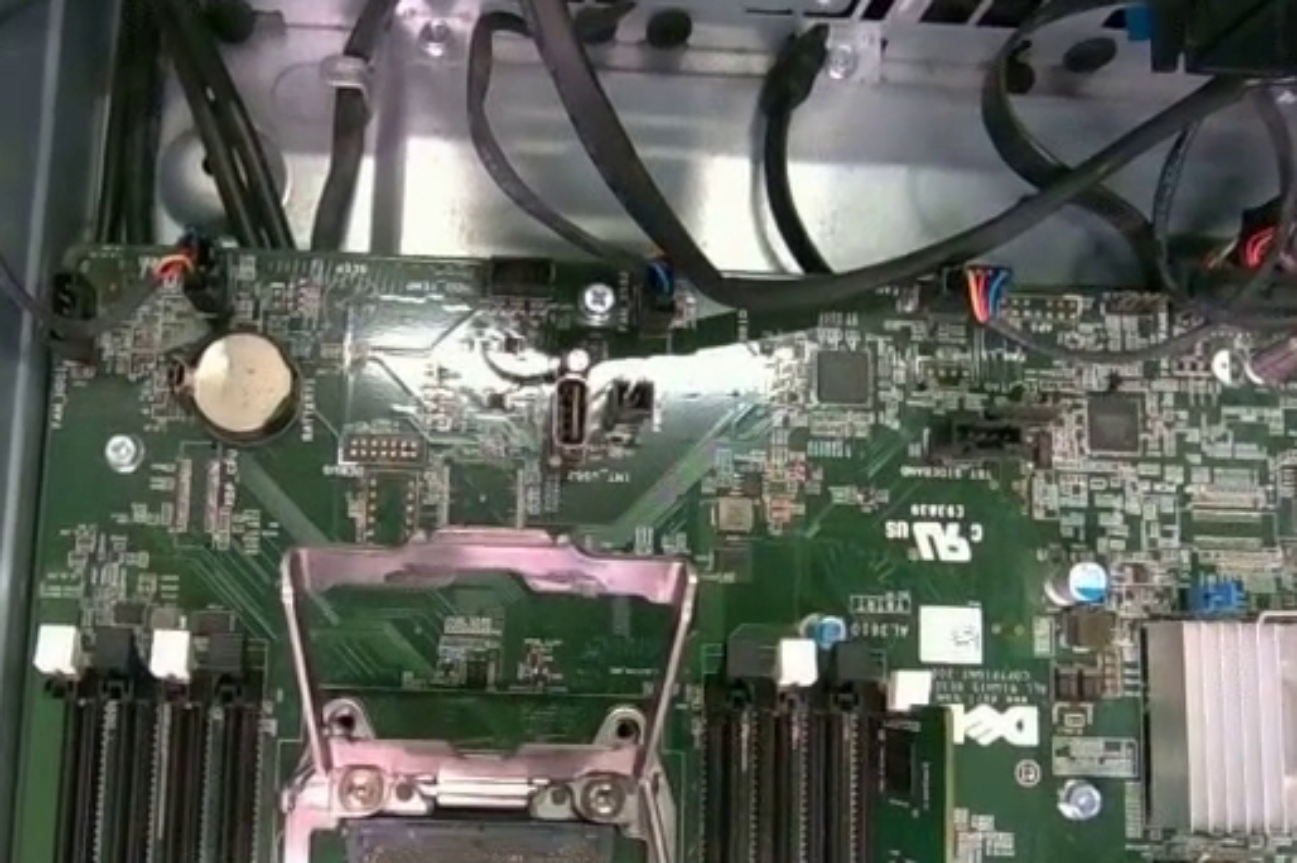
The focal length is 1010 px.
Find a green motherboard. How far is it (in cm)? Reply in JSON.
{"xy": [919, 498], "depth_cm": 20.6}
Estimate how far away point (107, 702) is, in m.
0.19
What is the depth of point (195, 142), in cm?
22.3
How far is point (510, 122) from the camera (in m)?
0.23
